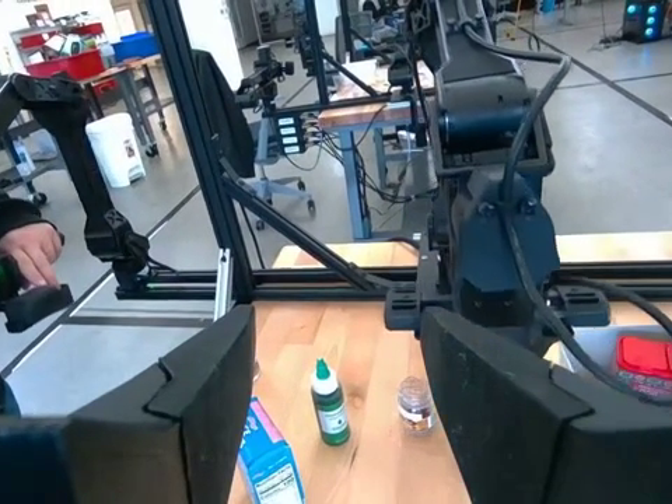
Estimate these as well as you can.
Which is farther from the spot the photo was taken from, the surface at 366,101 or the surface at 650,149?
the surface at 650,149
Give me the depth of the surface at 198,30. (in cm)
452 centimeters
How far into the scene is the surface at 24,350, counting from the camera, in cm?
218 centimeters
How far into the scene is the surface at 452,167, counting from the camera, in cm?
34 centimeters
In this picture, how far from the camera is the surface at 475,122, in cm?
34 centimeters
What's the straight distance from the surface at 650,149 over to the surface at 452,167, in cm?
351 centimeters
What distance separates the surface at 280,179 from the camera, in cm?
340 centimeters
